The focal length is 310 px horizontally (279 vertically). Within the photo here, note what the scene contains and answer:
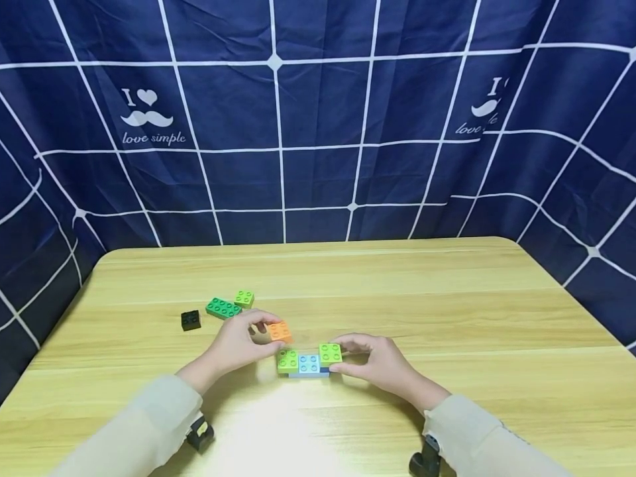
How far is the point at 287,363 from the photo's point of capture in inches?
18.33

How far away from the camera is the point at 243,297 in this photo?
59.1cm

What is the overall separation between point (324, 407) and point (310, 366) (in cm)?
6.4

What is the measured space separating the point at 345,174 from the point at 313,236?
197mm

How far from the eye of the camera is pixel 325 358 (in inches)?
18.16

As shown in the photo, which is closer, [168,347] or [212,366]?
[212,366]

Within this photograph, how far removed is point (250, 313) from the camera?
0.46 meters

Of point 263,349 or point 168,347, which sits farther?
point 168,347

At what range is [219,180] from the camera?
614mm

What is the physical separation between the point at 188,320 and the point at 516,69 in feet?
2.44

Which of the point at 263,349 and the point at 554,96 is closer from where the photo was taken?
the point at 263,349

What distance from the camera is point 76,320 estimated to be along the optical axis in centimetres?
53.4

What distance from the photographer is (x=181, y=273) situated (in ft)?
2.08

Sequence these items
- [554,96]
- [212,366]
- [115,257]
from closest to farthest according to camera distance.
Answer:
[212,366] → [554,96] → [115,257]

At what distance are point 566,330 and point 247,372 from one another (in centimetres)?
58.4

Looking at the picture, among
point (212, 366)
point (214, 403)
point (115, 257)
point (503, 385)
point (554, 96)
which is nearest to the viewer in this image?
point (212, 366)

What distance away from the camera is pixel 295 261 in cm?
68.5

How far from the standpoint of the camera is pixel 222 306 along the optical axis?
1.871 ft

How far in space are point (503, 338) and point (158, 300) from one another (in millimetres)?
644

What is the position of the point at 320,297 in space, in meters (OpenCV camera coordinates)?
(0.004, 0.128, 0.606)

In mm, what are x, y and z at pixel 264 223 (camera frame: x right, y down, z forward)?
(-125, -40, 710)

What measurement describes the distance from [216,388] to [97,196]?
1.618ft

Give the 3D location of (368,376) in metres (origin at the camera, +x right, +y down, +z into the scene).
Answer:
(0.071, 0.218, 0.447)
